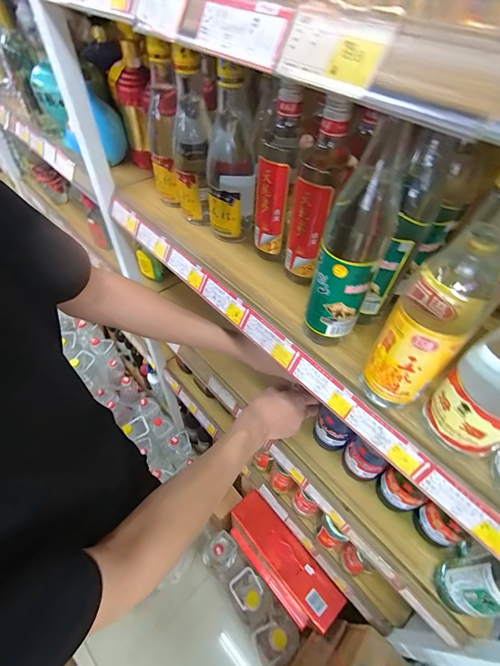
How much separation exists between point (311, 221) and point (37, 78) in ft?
2.14

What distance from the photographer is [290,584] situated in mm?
813

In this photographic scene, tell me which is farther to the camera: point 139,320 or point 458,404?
point 139,320

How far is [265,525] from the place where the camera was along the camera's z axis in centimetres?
90.1

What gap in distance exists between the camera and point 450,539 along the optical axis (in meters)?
0.48

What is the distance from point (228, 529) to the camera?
3.720 feet

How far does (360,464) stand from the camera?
0.55 m

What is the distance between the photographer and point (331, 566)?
0.76m

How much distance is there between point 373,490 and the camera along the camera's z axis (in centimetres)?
58.1

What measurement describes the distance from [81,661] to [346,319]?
143.7cm

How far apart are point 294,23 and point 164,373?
3.247ft

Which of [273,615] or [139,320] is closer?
[139,320]

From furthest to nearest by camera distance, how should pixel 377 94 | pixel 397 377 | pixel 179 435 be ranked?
pixel 179 435 > pixel 397 377 > pixel 377 94

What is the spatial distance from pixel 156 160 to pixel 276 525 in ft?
3.00

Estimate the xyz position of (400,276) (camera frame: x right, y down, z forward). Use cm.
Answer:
(19.5, -7.3, 42.9)

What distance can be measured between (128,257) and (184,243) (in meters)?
0.26

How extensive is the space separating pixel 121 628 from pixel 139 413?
82.5 centimetres

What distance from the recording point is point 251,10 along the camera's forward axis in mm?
229

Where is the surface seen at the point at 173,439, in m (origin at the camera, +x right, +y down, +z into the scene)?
(-0.316, 0.438, 1.362)

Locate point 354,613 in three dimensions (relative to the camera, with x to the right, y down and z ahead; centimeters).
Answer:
(26.1, 70.2, 82.4)

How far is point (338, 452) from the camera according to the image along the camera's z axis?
0.62m

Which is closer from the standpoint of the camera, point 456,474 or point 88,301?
point 456,474

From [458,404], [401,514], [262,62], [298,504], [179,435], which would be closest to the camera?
[262,62]
